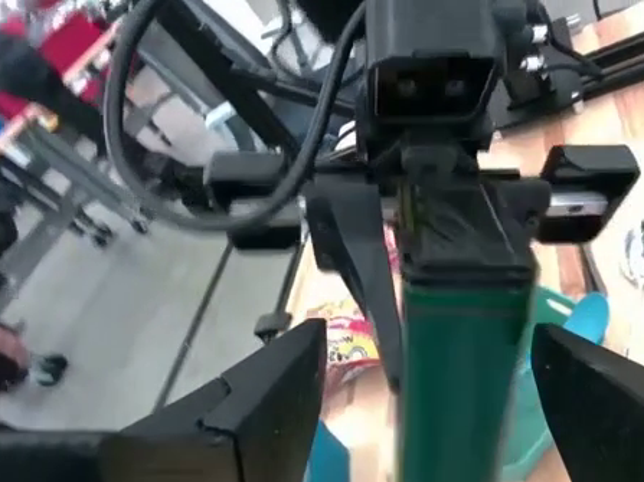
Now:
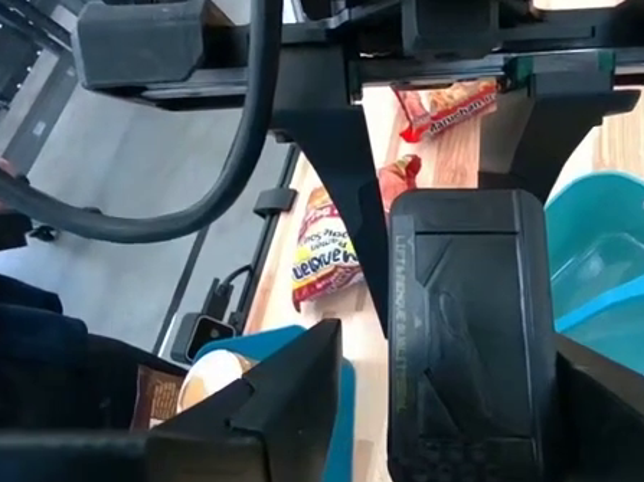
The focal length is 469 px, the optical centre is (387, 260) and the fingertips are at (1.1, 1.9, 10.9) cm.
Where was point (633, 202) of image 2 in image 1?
[541, 300]
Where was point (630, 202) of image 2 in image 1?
[539, 301]
